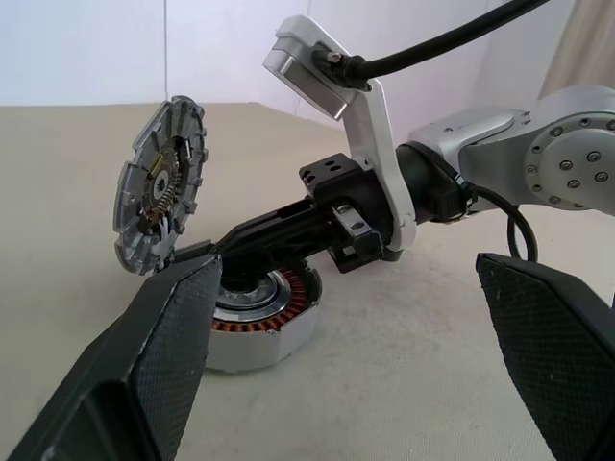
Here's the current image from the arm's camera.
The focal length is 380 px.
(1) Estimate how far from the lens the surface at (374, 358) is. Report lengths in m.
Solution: I'd estimate 0.218 meters.
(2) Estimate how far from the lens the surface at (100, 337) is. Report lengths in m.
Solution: I'd estimate 0.065 meters.
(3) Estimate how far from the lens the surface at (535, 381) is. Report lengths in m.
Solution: I'd estimate 0.077 meters.
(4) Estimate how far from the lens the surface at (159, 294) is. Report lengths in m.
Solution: I'd estimate 0.073 meters.
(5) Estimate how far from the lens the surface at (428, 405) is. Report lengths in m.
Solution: I'd estimate 0.194 meters.
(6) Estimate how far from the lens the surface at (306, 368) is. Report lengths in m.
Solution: I'd estimate 0.204 meters.
